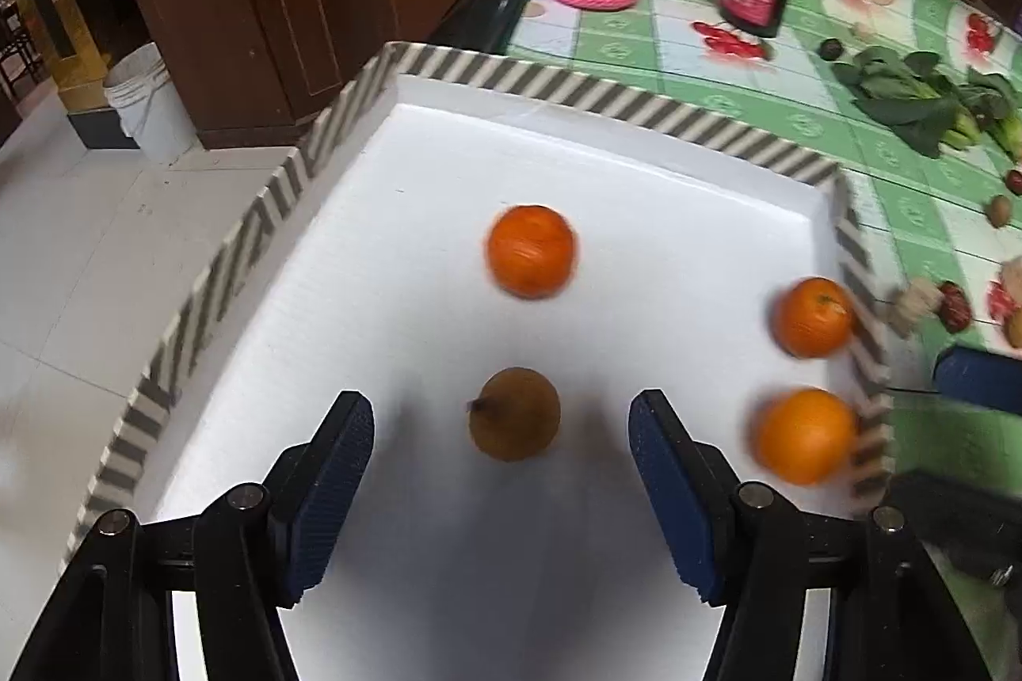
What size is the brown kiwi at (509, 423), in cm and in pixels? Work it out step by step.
Physical size ~ 2.8 cm
Opposite edges: (486, 453), (546, 378)
Size in the image = sqrt((546 - 486)**2 + (453 - 378)**2) = 96 px
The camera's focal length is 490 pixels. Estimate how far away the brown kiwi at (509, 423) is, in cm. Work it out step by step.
Depth = focal length * physical size / size in the image = 490 * 2.8 / 96 = 14.3 cm
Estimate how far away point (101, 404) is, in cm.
90.7
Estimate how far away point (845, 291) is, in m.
0.16
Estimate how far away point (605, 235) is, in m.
0.20
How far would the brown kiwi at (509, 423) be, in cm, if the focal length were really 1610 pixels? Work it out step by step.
Depth = focal length * physical size / size in the image = 1610 * 2.8 / 96 = 47.0 cm
